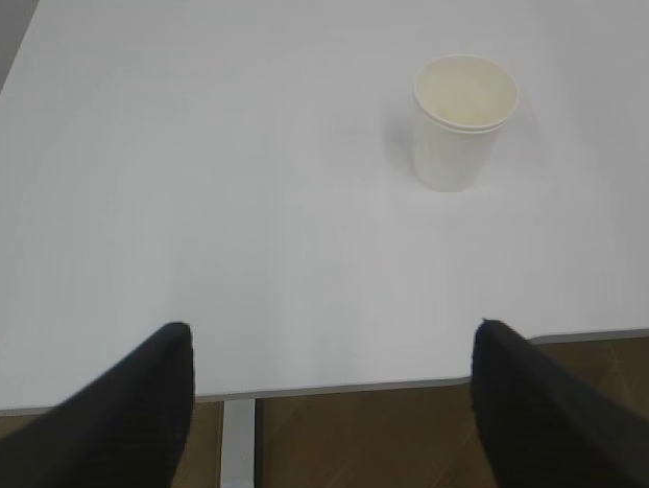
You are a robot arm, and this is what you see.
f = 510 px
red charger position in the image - Not found
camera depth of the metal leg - 101 cm
